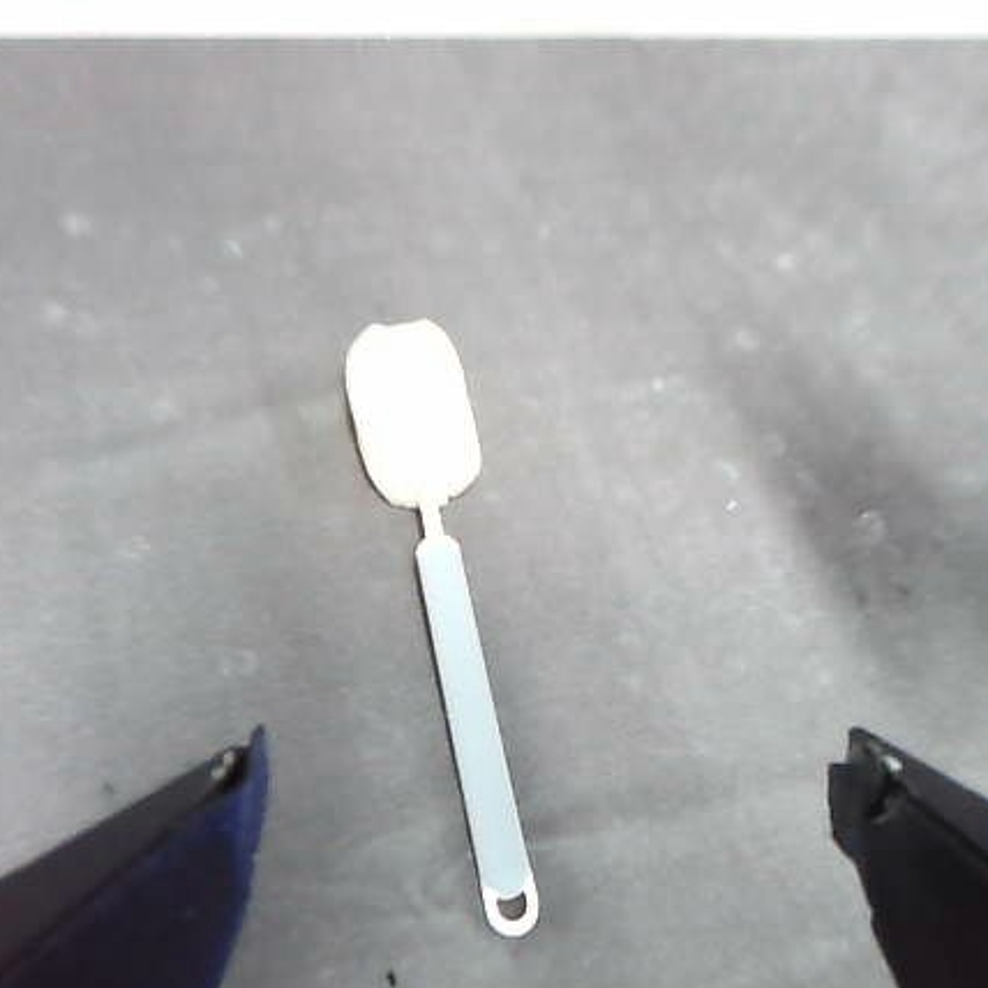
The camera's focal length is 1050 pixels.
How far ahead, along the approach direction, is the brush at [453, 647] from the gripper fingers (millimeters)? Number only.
265
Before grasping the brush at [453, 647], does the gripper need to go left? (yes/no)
Yes
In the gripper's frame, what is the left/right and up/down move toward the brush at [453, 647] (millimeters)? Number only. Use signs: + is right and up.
-41, -109
